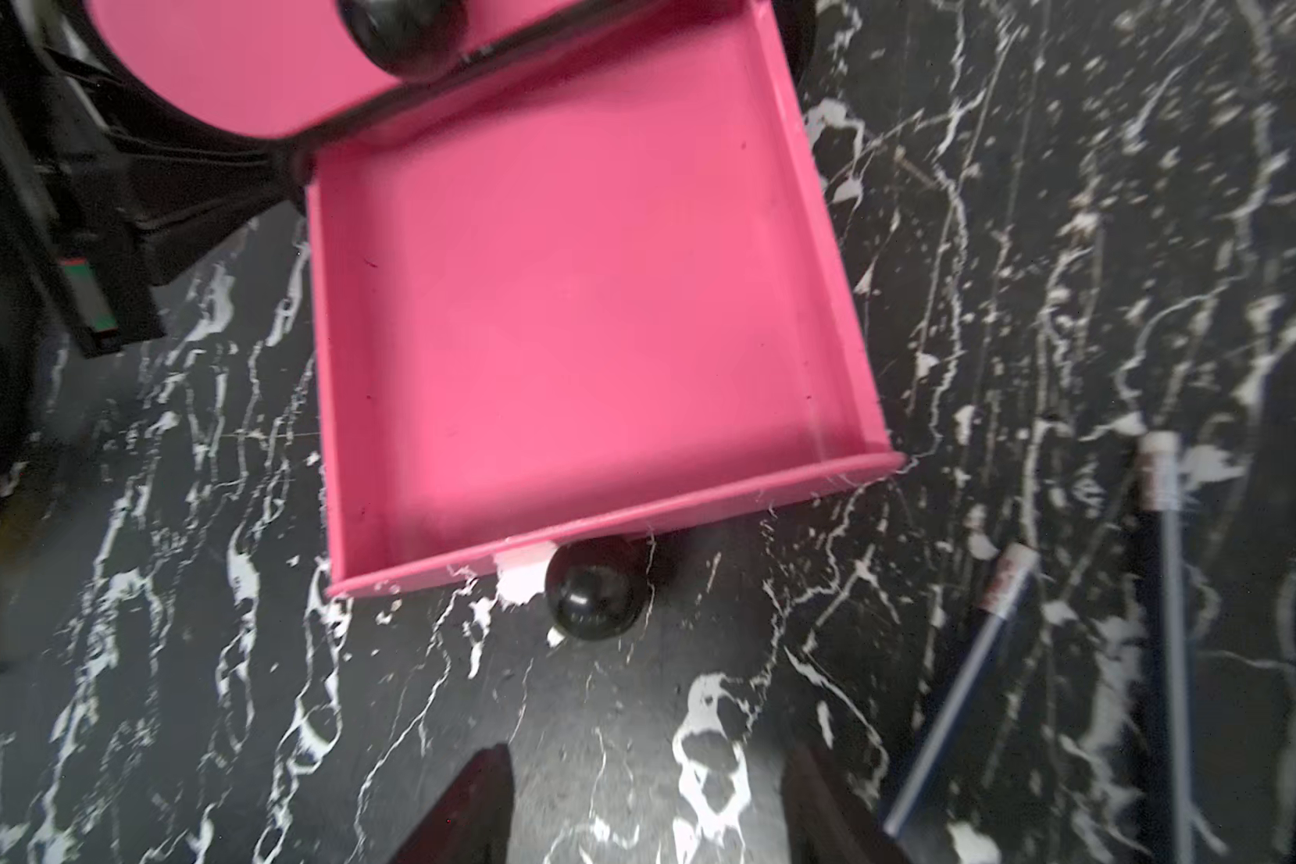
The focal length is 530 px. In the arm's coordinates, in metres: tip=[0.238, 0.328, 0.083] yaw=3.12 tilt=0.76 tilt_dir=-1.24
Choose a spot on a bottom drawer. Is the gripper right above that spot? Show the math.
Bottom drawer: at (570, 308)
Going straight down, the gripper lands at: (724, 708)
Offset right in the picture ≈ -0.053 m
Offset up in the picture ≈ 0.130 m
Picture right, in the arm's axes = (cos(yaw), sin(yaw)) = (cos(3.12), sin(3.12)) = (-1.000, 0.022)
Picture up, in the arm's axes = (-sin(yaw), cos(yaw)) = (-0.022, -1.000)
Move = offset right × picture right + offset up × picture up = -0.053 × (-1.000, 0.022) + 0.130 × (-0.022, -1.000) = (0.050, -0.131) m
Goal = tip + move = (0.238, 0.328) + (0.050, -0.131) = (0.288, 0.197) m
Length of the move = √(0.050² + (-0.131)²) = 0.140 m
Lined up (within 0.02 m)? 0.140 ≥ 0.02, so no
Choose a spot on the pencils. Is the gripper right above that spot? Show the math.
Pencils: at (967, 672)
Going straight down, the gripper lands at: (724, 708)
Offset right in the picture ≈ 0.068 m
Offset up in the picture ≈ 0.013 m
Picture right, in the arm's axes = (cos(yaw), sin(yaw)) = (cos(3.12), sin(3.12)) = (-1.000, 0.022)
Picture up, in the arm's axes = (-sin(yaw), cos(yaw)) = (-0.022, -1.000)
Move = offset right × picture right + offset up × picture up = 0.068 × (-1.000, 0.022) + 0.013 × (-0.022, -1.000) = (-0.068, -0.012) m
Goal = tip + move = (0.238, 0.328) + (-0.068, -0.012) = (0.170, 0.316) m
Length of the move = √((-0.068)² + (-0.012)²) = 0.069 m
Lined up (within 0.02 m)? 0.069 ≥ 0.02, so no
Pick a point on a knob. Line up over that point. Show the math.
Knob: at (594, 598)
Going straight down, the gripper lands at: (724, 708)
Offset right in the picture ≈ -0.030 m
Offset up in the picture ≈ 0.030 m
Picture right, in the arm's axes = (cos(yaw), sin(yaw)) = (cos(3.12), sin(3.12)) = (-1.000, 0.022)
Picture up, in the arm's axes = (-sin(yaw), cos(yaw)) = (-0.022, -1.000)
Move = offset right × picture right + offset up × picture up = -0.030 × (-1.000, 0.022) + 0.030 × (-0.022, -1.000) = (0.029, -0.031) m
Goal = tip + move = (0.238, 0.328) + (0.029, -0.031) = (0.267, 0.297) m
Length of the move = √(0.029² + (-0.031)²) = 0.042 m
Lined up already (within 0.02 m)? 0.042 ≥ 0.02, so no
